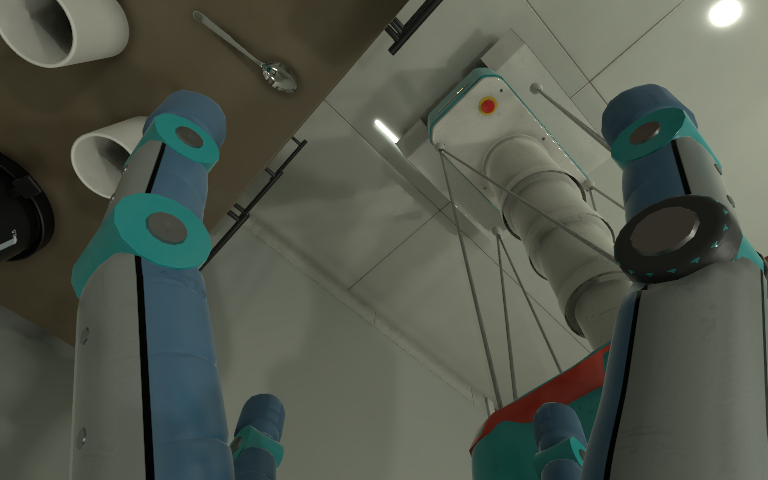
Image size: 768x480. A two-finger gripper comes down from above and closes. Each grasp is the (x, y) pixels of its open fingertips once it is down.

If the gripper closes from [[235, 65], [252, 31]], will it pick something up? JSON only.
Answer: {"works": true}

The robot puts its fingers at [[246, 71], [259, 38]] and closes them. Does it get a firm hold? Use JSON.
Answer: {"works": true}

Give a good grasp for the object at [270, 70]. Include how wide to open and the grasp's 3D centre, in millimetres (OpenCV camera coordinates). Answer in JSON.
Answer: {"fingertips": [[251, 68], [260, 45]], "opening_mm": 28, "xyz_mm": [-152, -217, 491]}

